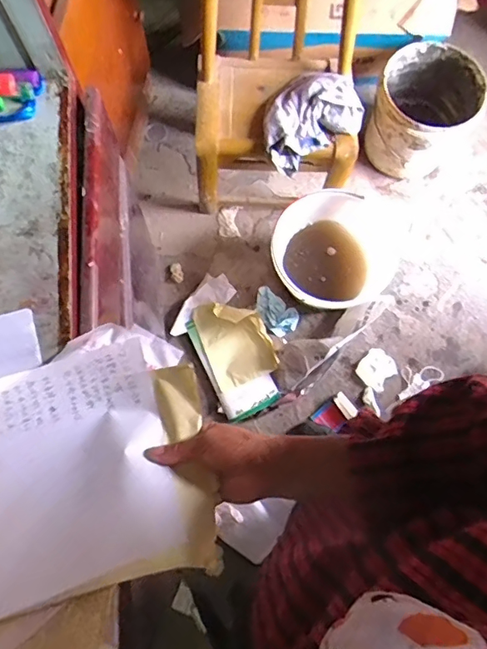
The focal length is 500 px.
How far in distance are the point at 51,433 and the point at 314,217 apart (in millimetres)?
887

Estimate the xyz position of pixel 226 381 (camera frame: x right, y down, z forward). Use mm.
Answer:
(-41, 138, 1226)

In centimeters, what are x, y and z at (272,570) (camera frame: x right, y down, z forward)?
(2.9, 24.9, 52.3)

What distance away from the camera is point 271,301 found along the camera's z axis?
1.255 m

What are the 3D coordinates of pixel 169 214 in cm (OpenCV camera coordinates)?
(-20.3, -30.3, 134.1)

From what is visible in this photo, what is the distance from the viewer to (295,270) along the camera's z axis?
4.116 feet

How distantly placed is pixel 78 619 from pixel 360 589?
0.224 metres

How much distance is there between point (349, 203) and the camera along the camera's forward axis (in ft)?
3.824

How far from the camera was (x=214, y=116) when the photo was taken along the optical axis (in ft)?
3.484

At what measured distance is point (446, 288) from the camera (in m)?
1.300

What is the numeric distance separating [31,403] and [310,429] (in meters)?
0.817

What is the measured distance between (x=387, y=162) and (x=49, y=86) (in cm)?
94.8

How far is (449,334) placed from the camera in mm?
1281

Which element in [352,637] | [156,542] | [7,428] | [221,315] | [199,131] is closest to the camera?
[352,637]

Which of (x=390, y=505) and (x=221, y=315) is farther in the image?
(x=221, y=315)

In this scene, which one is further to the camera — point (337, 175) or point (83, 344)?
point (337, 175)

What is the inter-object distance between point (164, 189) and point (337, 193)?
0.494 metres

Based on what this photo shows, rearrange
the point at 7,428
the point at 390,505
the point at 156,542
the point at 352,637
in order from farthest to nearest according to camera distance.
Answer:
the point at 7,428 → the point at 156,542 → the point at 390,505 → the point at 352,637

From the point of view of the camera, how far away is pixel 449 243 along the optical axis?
1.314 metres

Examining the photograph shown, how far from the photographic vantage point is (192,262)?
132.9 cm

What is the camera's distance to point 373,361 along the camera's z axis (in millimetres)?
1242

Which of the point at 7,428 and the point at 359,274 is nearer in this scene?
the point at 7,428

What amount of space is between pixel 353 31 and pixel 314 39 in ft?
0.382
